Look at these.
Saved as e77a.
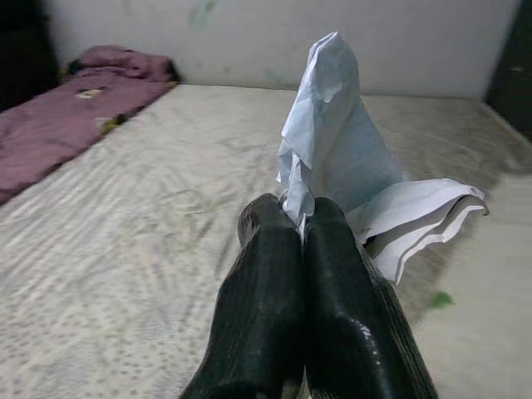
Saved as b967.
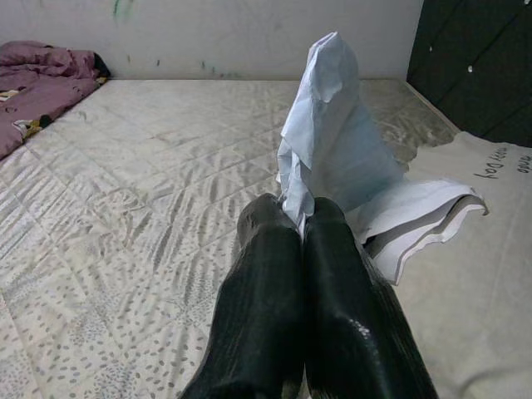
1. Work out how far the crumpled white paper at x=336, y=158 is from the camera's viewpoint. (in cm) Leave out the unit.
12.1
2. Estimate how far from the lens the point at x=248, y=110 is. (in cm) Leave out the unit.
112.7
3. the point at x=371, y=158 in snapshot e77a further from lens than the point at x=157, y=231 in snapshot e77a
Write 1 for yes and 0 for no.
0
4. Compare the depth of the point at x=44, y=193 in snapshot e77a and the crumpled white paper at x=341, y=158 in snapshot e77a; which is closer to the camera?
crumpled white paper at x=341, y=158 in snapshot e77a
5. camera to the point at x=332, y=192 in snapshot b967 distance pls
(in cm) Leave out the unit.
12.5
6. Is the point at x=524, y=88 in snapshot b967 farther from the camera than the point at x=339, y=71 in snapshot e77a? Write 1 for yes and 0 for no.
1
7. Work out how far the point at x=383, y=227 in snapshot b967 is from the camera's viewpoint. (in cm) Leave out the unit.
10.8
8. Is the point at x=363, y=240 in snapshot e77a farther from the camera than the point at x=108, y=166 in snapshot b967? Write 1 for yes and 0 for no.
0
